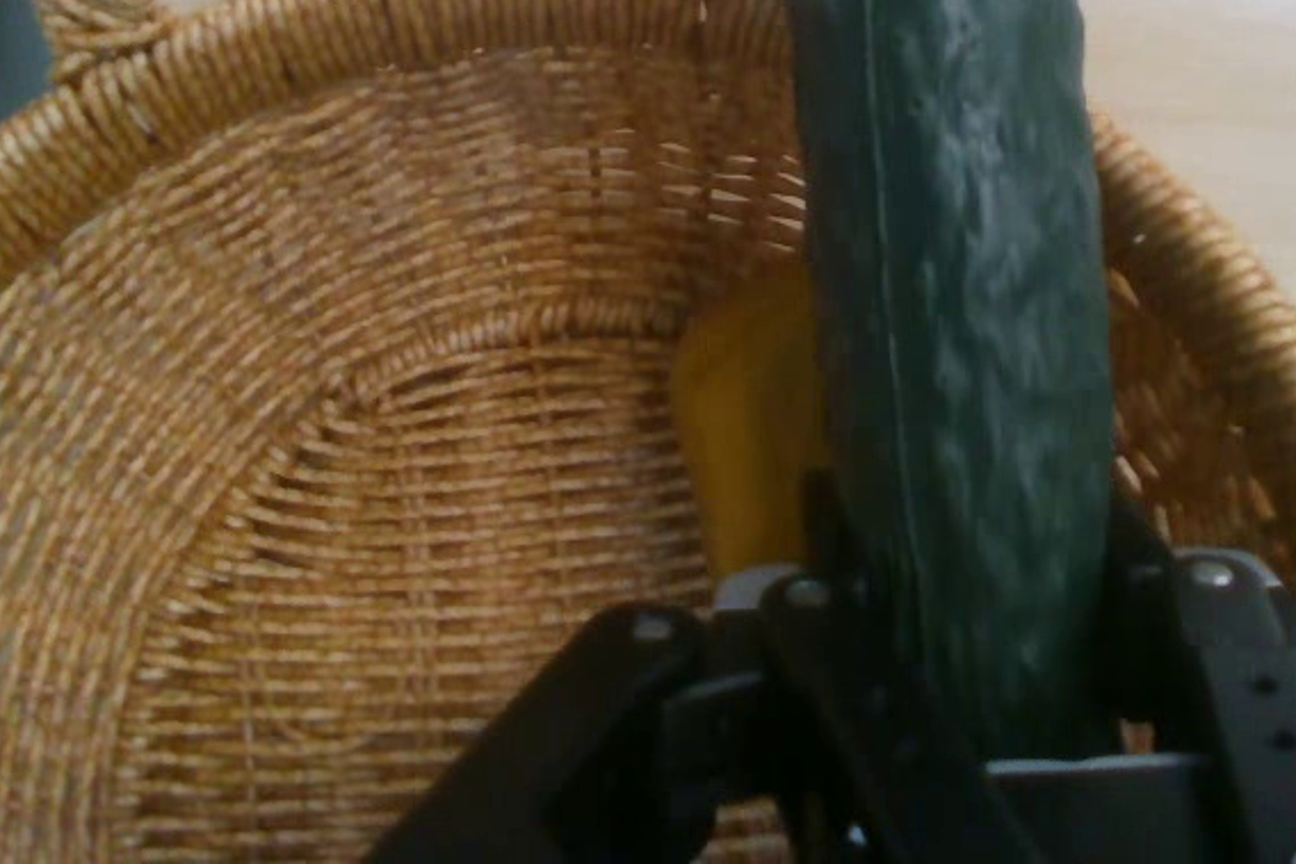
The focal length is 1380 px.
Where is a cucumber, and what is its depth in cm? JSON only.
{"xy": [948, 226], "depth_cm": 14.1}
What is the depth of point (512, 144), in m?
0.249
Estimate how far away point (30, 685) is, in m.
0.244
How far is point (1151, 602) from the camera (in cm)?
13.8
